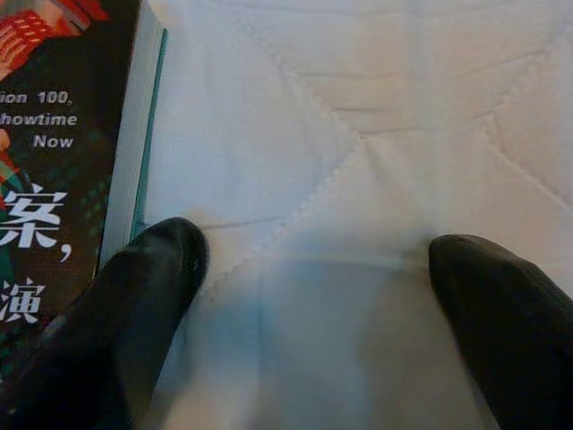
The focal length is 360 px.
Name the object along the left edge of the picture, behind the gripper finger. A book
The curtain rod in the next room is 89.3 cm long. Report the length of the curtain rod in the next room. The curtain rod in the next room is 89.3 cm long.
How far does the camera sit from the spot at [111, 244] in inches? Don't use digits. Four inches.
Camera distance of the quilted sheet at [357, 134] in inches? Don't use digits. Four inches.
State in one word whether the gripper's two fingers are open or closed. Open
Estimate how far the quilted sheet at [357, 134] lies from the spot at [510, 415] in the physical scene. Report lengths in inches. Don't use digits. Three inches.
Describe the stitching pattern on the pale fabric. The fabric has stitched lines running diagonally across it in a quilted pattern.
